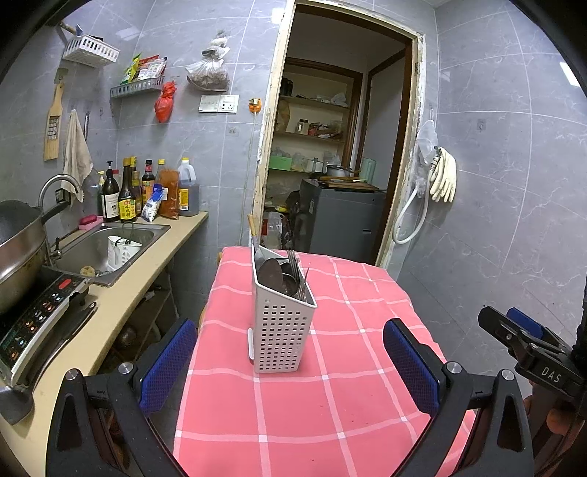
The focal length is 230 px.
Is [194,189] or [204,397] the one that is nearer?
[204,397]

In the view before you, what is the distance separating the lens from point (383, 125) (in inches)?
57.98

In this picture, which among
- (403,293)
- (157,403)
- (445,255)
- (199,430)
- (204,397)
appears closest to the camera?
(157,403)

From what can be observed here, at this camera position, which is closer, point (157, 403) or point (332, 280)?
point (157, 403)

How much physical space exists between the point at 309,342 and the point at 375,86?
2179 mm

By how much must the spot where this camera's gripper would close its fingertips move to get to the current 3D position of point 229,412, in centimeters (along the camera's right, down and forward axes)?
(-7.8, 16.9, 10.4)

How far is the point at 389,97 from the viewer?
1312 mm

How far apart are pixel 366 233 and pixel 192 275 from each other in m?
1.155

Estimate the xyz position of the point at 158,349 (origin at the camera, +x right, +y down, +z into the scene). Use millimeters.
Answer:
(-55, 39, 76)

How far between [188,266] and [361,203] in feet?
3.721

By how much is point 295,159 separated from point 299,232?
2.790 feet

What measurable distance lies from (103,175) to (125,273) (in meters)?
0.599

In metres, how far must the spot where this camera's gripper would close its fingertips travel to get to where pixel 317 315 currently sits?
0.339

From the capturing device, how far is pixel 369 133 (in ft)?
5.662

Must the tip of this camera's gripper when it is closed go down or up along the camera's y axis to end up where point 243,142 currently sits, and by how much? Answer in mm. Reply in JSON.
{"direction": "up", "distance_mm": 524}

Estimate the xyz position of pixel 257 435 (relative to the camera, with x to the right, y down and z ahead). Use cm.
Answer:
(-4.0, 22.3, 21.2)

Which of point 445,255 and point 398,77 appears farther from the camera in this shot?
point 398,77

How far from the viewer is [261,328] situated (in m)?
0.266

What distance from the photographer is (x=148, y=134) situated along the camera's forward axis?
789mm

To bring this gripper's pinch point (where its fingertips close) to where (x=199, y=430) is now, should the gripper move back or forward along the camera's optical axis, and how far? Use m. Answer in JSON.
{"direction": "forward", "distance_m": 0.069}

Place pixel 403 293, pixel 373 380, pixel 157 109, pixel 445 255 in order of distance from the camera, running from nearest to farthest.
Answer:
pixel 373 380
pixel 403 293
pixel 157 109
pixel 445 255

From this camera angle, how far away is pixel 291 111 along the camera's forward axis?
1956mm

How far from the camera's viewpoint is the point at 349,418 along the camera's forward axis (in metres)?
0.249

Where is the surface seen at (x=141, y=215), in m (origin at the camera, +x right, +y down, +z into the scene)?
(-0.641, -0.171, 0.815)

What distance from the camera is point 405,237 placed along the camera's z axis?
110.4 cm

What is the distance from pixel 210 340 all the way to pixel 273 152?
6.527 ft

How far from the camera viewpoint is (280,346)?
0.287m
